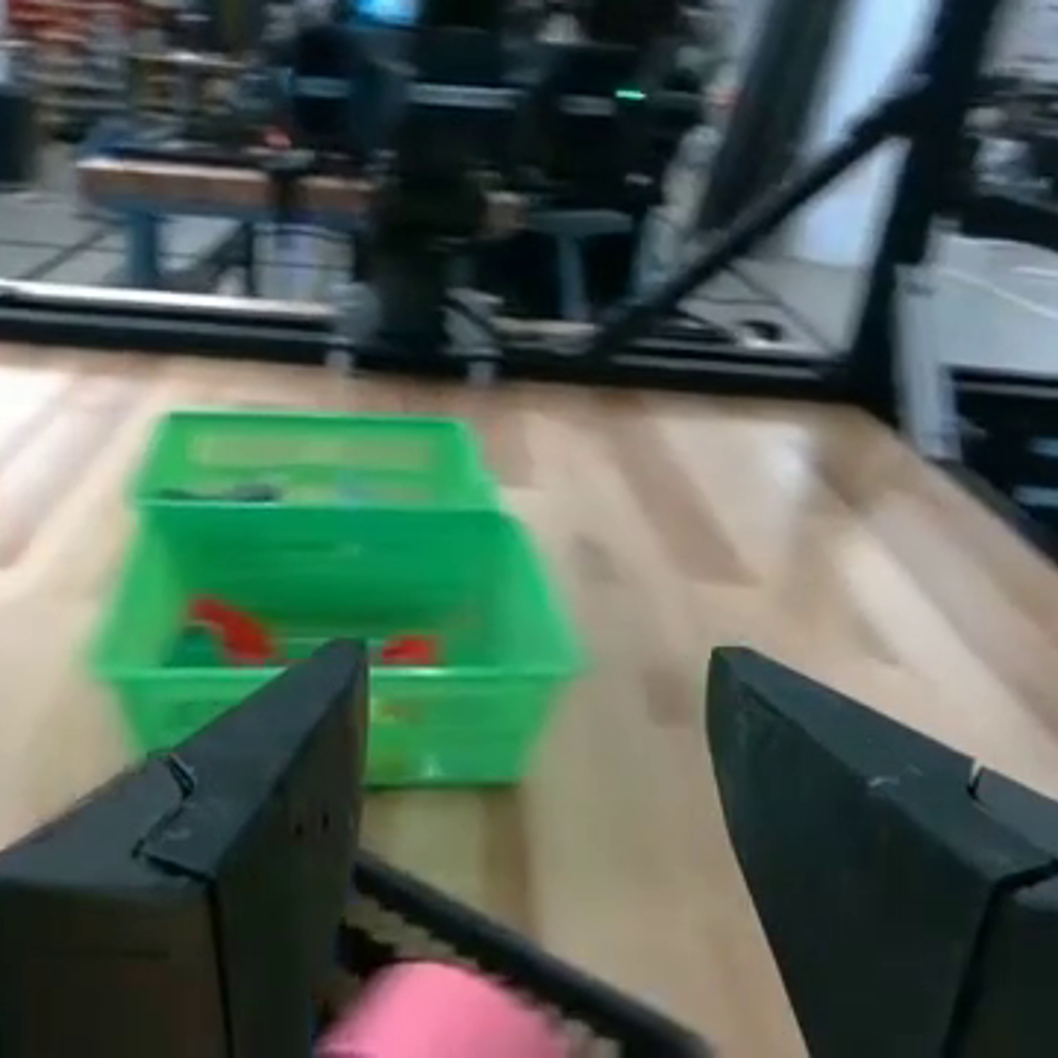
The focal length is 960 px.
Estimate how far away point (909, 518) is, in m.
0.568
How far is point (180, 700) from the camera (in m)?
0.299
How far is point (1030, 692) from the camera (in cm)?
41.3
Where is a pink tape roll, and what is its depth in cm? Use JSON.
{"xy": [436, 1012], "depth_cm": 19.3}
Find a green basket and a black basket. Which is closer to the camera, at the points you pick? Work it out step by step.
Green basket: pixel (318, 459), depth ≈ 47.3 cm
Black basket: pixel (409, 924), depth ≈ 22.7 cm
Depths: 22.7 < 47.3
Closer: black basket
